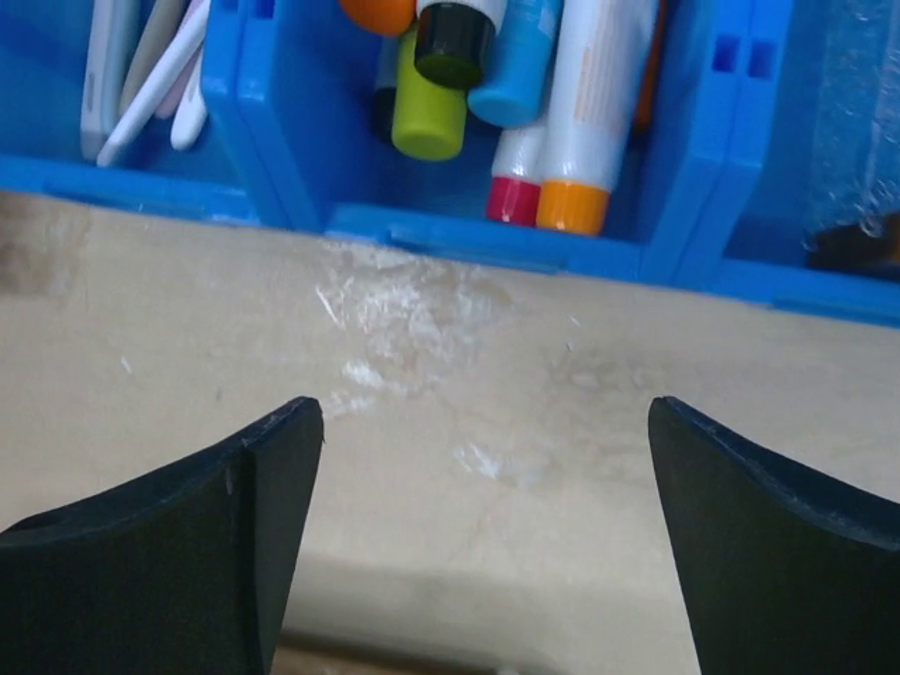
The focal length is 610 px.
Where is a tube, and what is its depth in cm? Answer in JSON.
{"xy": [605, 34], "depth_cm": 23.0}
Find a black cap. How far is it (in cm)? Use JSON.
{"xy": [456, 28], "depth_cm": 21.2}
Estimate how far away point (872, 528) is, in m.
0.071
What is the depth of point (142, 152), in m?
0.306
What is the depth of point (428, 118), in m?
0.236
